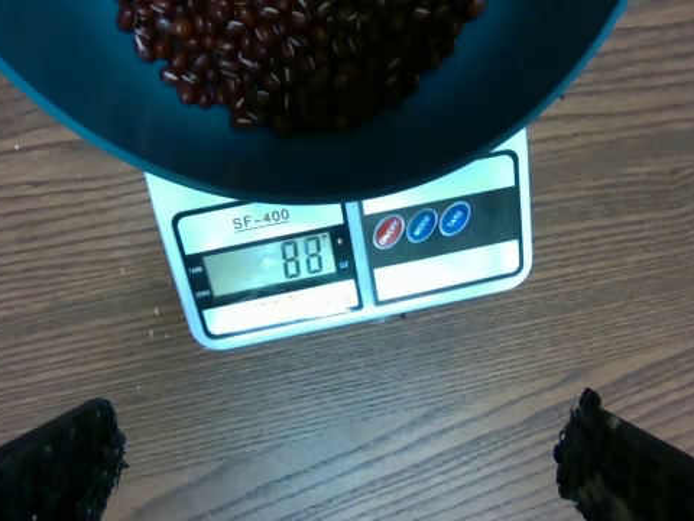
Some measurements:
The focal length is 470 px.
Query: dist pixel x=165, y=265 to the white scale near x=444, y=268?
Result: About 12.3 centimeters.
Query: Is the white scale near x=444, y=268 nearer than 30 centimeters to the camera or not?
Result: Yes
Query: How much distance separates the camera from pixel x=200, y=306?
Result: About 19.6 centimeters.
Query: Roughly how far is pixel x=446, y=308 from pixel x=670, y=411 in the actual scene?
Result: ~14.0 centimeters
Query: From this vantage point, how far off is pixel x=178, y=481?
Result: 22.7 centimeters.
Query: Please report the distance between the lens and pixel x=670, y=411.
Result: About 24.7 centimeters.
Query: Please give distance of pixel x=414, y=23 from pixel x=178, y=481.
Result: 22.5 centimeters
